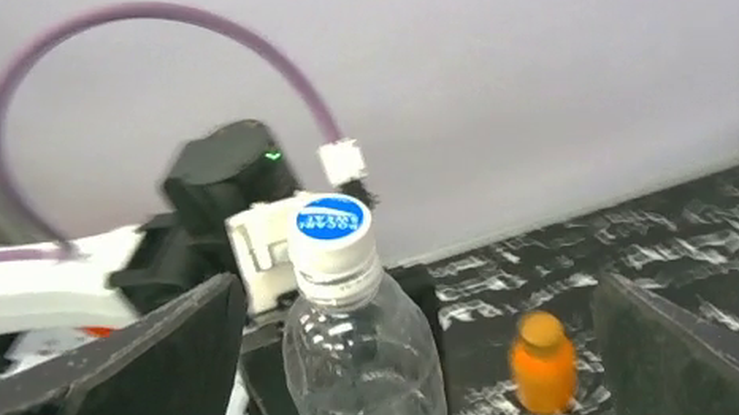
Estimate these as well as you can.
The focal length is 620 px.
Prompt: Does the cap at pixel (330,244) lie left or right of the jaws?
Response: Left

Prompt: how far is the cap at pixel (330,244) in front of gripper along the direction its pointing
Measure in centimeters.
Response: 4.2 cm

